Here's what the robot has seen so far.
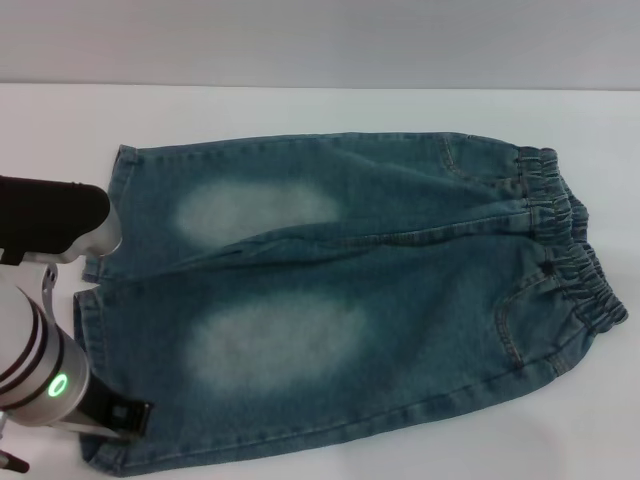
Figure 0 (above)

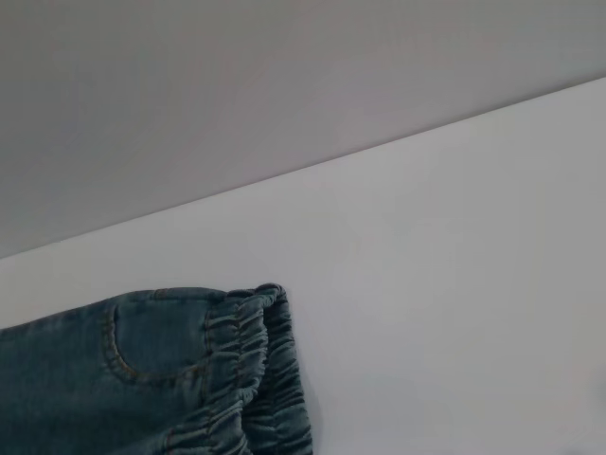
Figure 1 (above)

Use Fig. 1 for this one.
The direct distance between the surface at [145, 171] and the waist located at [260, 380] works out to 20.5 centimetres.
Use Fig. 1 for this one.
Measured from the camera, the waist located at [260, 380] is 32.3 centimetres away.
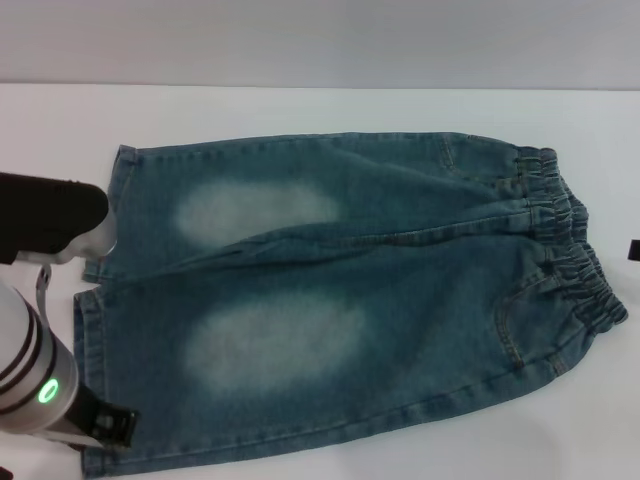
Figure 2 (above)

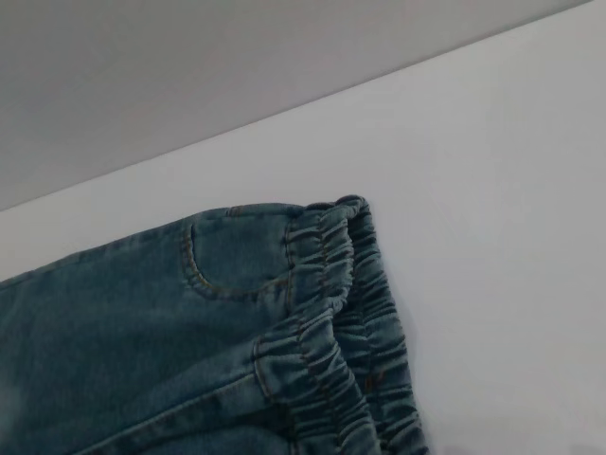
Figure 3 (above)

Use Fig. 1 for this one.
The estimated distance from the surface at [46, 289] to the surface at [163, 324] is 13.8 centimetres.
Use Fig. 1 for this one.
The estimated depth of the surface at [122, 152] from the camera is 42.8 centimetres.
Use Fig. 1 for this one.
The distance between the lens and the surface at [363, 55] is 38.4 centimetres.
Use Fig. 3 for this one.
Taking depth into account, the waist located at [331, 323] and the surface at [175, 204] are 20.9 centimetres apart.
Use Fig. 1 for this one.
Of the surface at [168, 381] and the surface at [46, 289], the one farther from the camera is the surface at [46, 289].
